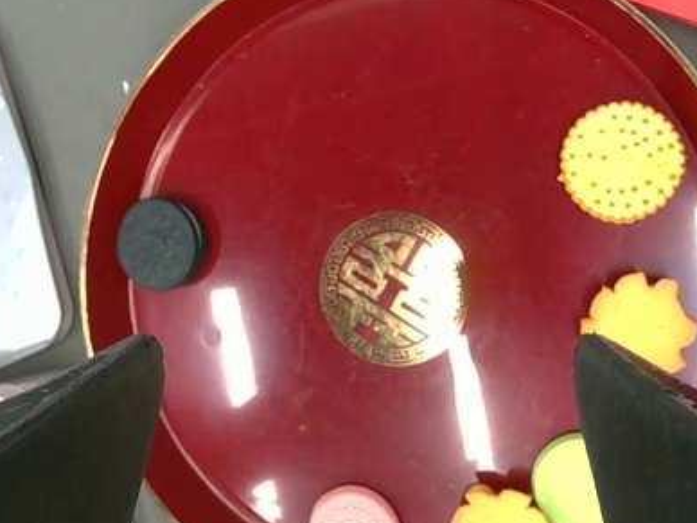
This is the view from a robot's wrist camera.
[request] Could you estimate how far the point at 144,507 is from the camera?
[reply] around 37 cm
[request] distance from the point at 275,239 to the point at 635,36?
[reply] around 18 cm
[request] Tell me if the point at 635,36 is farther away than the point at 476,450. Reply YES or NO.
[reply] NO
[request] Tell me the distance from the viewpoint to the point at 288,26.
[reply] around 33 cm
[request] Tell me the distance from the viewpoint to the point at 275,239.
[reply] around 34 cm
[request] Along the viewing direction, how far away is the point at 361,522?
[reply] around 32 cm
[request] What depth does the camera see the point at 318,362 at?
[reply] around 33 cm
